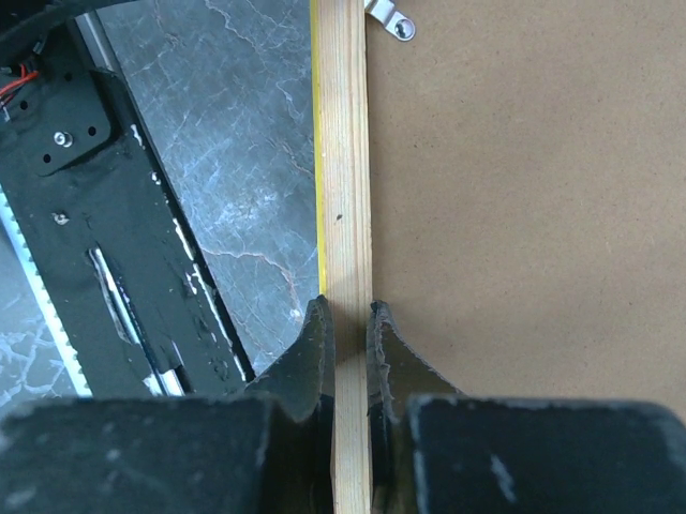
Question: which one closer to camera, the wood rail near (347, 214) or the board near (594, 214)?
Answer: the wood rail

Question: Estimate the real-world distance between the board near (594, 214) and the wood rail near (347, 214). (in meters)
Answer: 0.096 meters

Question: I'm trying to figure out if the surface at (174, 330) or the surface at (525, 316) is closer to the camera. Which?
Answer: the surface at (525, 316)

Question: Please identify which of the surface at (498, 116) and the surface at (93, 438) is nearest the camera.
Answer: the surface at (93, 438)

Question: i need the depth for the surface at (452, 328)
(in meters)
Answer: 0.172 meters

